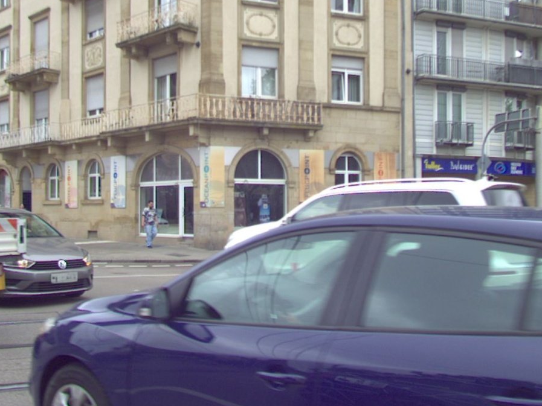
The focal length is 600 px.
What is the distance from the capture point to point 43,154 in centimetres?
3000

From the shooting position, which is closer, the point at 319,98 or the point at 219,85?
the point at 219,85

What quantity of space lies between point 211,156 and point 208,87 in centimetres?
245

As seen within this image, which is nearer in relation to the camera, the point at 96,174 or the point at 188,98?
the point at 188,98

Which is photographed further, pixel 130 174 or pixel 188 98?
pixel 130 174

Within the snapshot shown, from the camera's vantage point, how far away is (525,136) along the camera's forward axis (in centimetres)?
2882

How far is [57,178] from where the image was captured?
29.0 m

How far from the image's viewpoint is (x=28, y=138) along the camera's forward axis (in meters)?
29.3

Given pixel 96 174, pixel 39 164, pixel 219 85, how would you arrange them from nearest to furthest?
pixel 219 85, pixel 96 174, pixel 39 164

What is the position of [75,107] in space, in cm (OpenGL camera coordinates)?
(-932, 442, -2814)

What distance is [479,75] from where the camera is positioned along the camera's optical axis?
91.6ft

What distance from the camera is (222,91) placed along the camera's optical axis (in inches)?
877

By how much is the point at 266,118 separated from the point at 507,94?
42.1 ft

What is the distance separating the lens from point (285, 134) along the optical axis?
23426mm

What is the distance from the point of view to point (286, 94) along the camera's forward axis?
23535 mm

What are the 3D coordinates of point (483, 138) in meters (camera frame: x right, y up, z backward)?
(9.54, 2.85, -28.01)

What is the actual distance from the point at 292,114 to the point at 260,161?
7.10 ft

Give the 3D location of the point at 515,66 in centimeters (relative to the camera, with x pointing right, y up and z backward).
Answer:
(1101, 600, -2810)

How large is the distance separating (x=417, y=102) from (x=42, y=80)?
1797cm

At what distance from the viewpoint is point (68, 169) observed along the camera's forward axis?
28377 millimetres

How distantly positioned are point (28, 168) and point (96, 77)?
23.2ft

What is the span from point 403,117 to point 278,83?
5.79m

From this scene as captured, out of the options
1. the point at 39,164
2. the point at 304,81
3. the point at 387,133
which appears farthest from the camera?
the point at 39,164
